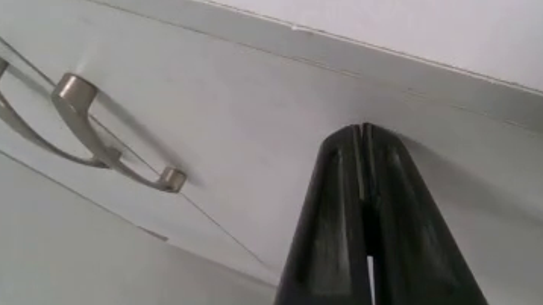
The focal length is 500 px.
How far away from the viewer does the spot at (111, 238) sit, in mm? Answer: The spot at (111, 238) is at a depth of 1040 mm.
how far away is the spot at (72, 214) from the camera in this shot
(Unit: mm) Answer: The z-distance from the camera to the spot at (72, 214) is 1078 mm.
What's the camera depth reading for the spot at (34, 258), in mm? Answer: From where the picture was taken, the spot at (34, 258) is about 1074 mm away.
From the camera, how far is the spot at (114, 228), in mm? Answer: The spot at (114, 228) sits 1046 mm from the camera.
please estimate depth for the spot at (62, 207)
(Unit: mm) Answer: The spot at (62, 207) sits 1089 mm from the camera.
What's the range from the camera to the spot at (17, 196), in mm? Answer: The distance from the camera to the spot at (17, 196) is 1128 mm.
